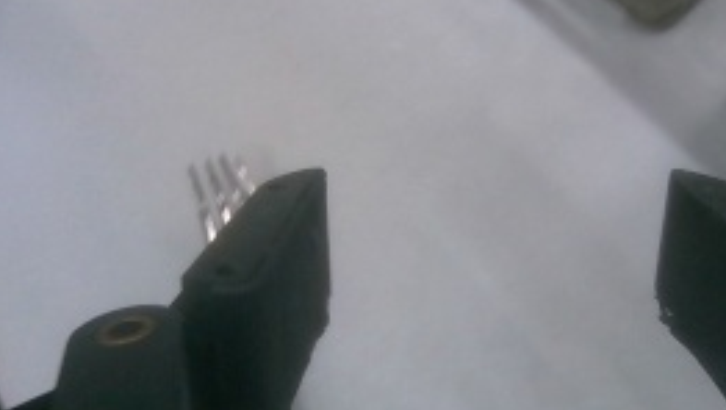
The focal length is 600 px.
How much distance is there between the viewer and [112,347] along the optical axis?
6.7 centimetres

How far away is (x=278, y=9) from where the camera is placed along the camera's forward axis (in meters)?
0.237

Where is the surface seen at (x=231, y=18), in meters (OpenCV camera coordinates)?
(-0.051, -0.073, 0.240)

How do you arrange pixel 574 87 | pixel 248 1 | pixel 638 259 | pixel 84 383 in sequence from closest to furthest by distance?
pixel 84 383
pixel 638 259
pixel 574 87
pixel 248 1

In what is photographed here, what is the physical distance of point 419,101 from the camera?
0.211m

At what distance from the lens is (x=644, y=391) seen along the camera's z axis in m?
0.166

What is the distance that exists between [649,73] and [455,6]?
0.245 ft

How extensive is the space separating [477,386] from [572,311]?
0.036m

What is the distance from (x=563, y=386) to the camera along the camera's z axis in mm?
172

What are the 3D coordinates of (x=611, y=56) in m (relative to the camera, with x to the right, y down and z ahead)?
(0.087, -0.052, 0.201)

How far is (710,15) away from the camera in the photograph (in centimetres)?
19.7

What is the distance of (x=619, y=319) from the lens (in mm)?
174

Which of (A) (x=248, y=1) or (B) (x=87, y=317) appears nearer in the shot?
(B) (x=87, y=317)

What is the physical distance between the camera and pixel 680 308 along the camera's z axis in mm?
88

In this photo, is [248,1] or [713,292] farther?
[248,1]

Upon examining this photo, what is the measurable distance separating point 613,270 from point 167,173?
15.5 centimetres

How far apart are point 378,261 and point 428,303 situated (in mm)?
21

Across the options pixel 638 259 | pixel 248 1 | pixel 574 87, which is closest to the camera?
pixel 638 259

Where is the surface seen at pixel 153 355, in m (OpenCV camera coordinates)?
(-0.021, 0.015, 0.065)

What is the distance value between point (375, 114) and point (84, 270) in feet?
0.365

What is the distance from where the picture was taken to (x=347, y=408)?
0.184m

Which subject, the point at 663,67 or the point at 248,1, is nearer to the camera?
the point at 663,67

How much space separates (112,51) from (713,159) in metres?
0.225
